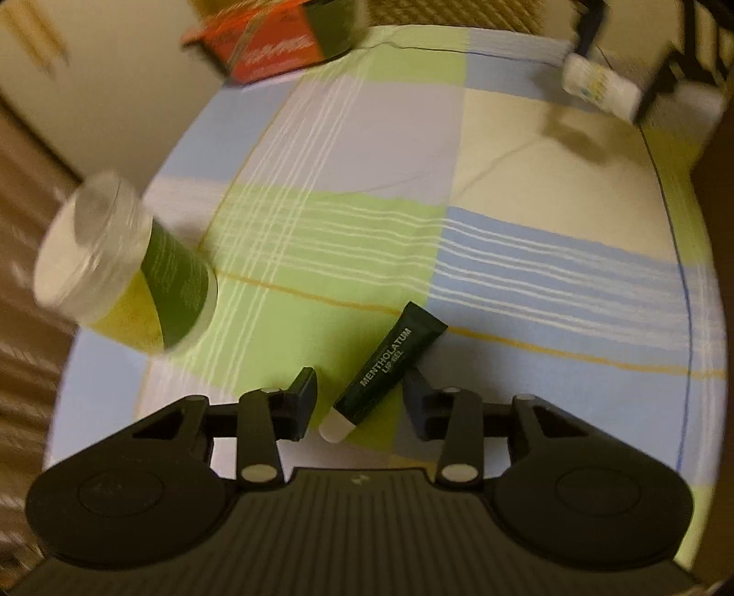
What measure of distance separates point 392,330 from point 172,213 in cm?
21.4

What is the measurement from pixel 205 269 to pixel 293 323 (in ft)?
0.231

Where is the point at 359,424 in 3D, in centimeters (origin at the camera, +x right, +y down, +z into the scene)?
(-0.1, 6.4, 16.1)

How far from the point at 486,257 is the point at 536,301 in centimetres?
3.7

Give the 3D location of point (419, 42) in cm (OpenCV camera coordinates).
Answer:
(6.2, -27.1, 29.3)

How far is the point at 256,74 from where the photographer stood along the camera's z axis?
0.989 ft

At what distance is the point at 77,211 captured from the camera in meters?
0.134

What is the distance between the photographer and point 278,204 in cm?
22.9

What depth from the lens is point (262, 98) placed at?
299 mm

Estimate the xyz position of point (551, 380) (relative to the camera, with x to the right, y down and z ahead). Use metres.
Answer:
(0.093, 0.042, 0.147)

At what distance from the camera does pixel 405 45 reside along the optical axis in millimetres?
295

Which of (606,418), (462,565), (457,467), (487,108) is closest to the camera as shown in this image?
(462,565)

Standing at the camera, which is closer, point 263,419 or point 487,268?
point 263,419

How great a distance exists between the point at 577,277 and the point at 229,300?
0.680 ft

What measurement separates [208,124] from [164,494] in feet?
1.177

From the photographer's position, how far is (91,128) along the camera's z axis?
53.9cm

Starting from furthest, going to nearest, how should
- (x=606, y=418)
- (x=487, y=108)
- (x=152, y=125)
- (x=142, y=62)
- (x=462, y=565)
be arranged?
(x=152, y=125)
(x=142, y=62)
(x=487, y=108)
(x=606, y=418)
(x=462, y=565)

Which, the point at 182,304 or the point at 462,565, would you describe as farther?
the point at 182,304

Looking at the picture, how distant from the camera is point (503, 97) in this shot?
0.233 meters

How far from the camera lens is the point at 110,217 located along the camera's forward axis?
0.428 feet

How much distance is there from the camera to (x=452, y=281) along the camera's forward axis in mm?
179

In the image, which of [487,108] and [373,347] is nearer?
[373,347]

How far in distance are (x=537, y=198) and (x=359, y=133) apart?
0.456 feet
